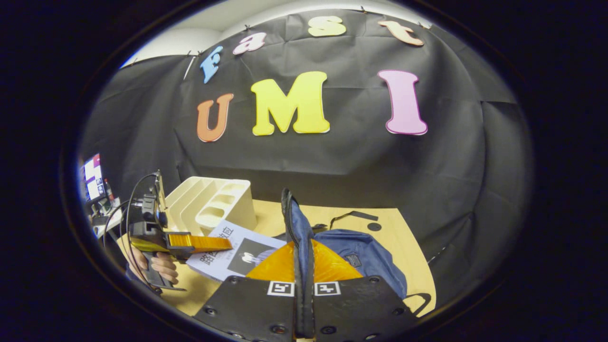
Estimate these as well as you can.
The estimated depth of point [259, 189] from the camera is 76.7 cm.
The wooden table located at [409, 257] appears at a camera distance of 34.4 cm.
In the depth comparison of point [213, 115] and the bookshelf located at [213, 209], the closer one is the bookshelf located at [213, 209].
